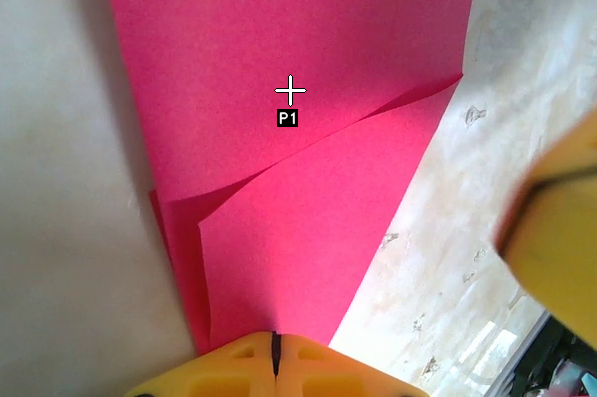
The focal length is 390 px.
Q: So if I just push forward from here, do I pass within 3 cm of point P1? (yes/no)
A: no
